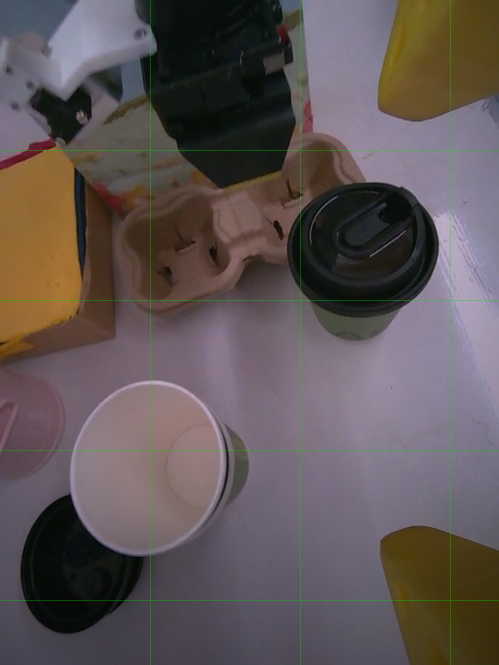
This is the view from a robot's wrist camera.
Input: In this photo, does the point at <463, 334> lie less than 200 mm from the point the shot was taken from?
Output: nope
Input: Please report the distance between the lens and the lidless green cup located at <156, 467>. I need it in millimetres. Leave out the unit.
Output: 301
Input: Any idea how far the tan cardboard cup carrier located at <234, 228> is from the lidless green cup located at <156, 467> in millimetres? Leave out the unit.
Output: 196
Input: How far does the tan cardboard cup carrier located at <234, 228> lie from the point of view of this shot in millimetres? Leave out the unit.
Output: 335
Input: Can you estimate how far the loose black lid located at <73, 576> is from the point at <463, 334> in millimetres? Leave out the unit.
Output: 356
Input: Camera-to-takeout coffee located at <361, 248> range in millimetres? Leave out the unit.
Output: 235
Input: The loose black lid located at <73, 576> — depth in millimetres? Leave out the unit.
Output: 307
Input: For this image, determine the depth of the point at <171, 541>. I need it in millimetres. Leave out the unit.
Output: 200
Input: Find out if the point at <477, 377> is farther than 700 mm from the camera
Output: nope
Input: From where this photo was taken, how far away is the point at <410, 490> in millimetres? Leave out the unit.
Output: 297
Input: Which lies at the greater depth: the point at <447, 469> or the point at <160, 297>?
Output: point at <160, 297>
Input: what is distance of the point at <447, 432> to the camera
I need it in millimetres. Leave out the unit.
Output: 304
